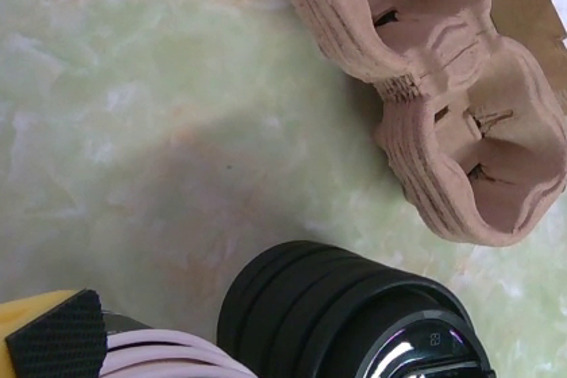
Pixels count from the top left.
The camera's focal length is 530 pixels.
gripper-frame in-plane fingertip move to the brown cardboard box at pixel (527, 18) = Right 11.8 centimeters; down 4.7 centimeters
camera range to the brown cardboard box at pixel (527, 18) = 37.4 centimeters
